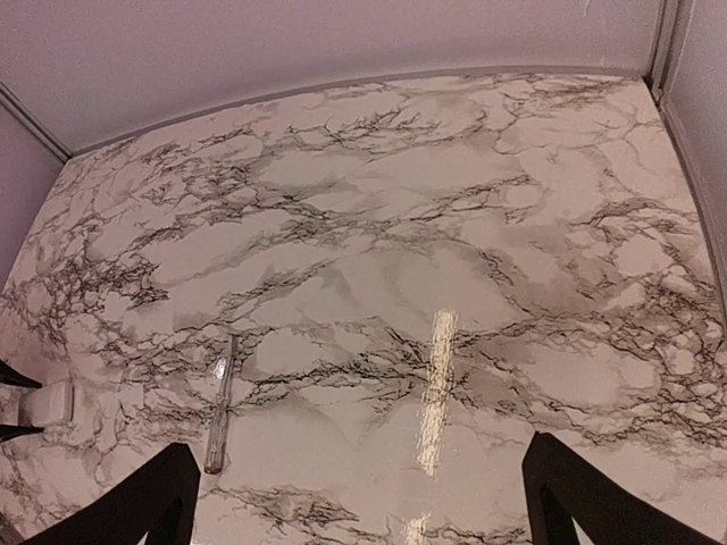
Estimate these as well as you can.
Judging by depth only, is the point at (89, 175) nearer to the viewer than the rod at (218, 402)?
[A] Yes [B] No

[B] No

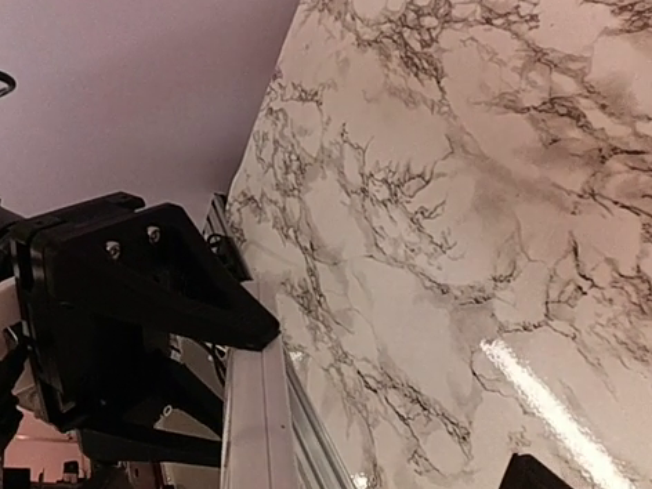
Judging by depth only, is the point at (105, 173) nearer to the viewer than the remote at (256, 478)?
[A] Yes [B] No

[B] No

